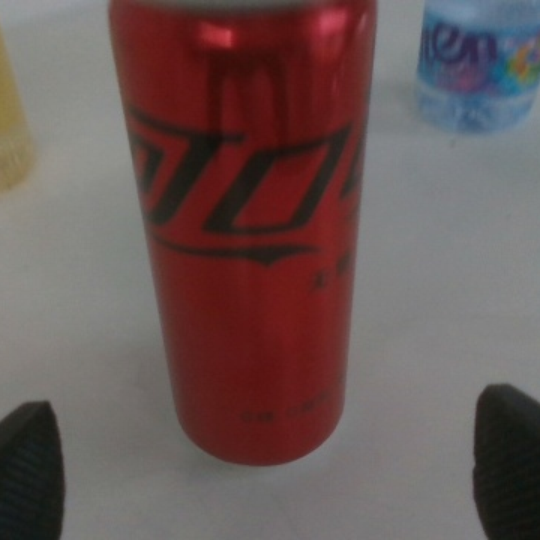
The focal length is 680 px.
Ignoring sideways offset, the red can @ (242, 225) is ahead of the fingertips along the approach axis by 3.9 centimeters.
